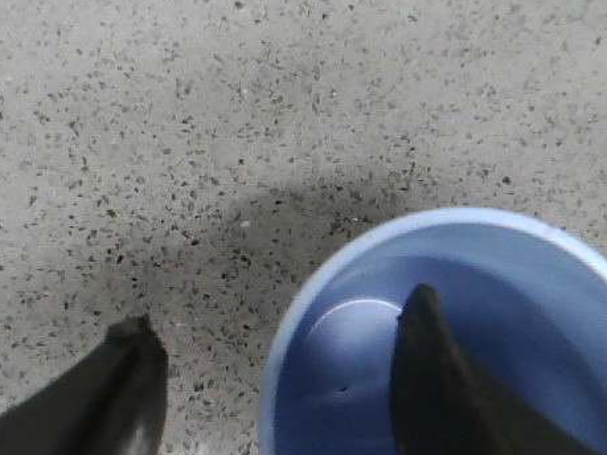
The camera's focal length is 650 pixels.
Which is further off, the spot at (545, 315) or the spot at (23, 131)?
the spot at (23, 131)
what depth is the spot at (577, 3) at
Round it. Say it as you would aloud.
twenty-five centimetres
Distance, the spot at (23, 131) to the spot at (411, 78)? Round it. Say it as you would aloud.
fourteen centimetres
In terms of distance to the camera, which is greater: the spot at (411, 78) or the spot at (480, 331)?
the spot at (411, 78)
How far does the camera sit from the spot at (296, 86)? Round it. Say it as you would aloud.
twenty-three centimetres
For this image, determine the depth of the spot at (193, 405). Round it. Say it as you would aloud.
twenty-one centimetres
